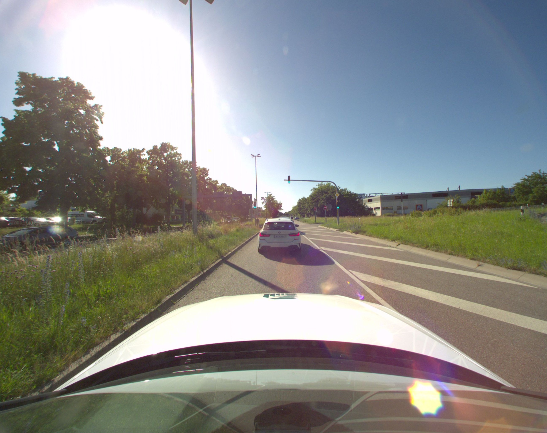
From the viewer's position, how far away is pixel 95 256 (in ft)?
16.1

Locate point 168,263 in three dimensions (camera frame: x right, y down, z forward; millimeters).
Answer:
(-2883, 1257, 5425)

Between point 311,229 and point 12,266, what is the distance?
21.5m

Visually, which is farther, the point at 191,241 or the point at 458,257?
the point at 191,241

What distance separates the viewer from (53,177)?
66.3 feet

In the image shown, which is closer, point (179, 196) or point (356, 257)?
point (356, 257)

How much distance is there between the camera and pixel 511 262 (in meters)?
5.30

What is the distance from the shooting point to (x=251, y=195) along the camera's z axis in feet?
130

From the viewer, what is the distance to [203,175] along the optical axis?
203 ft

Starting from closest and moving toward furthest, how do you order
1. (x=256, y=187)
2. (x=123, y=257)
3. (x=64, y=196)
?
1. (x=123, y=257)
2. (x=64, y=196)
3. (x=256, y=187)

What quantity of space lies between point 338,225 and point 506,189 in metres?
75.3

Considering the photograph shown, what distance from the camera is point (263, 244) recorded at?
25.4 ft

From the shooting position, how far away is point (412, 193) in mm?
70949

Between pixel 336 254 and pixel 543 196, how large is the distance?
65.3 meters

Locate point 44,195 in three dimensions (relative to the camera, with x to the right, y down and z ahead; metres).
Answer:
(-23.01, -1.98, 20.23)

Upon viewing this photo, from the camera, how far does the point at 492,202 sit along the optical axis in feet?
156

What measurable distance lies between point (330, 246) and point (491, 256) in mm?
5453

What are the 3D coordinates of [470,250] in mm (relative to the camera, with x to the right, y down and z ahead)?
(6396, 1143, 6763)

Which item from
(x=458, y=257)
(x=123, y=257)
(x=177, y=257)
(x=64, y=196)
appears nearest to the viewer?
(x=123, y=257)

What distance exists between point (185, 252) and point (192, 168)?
18.9 ft

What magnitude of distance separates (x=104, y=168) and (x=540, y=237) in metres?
33.7

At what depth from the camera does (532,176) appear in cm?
4811
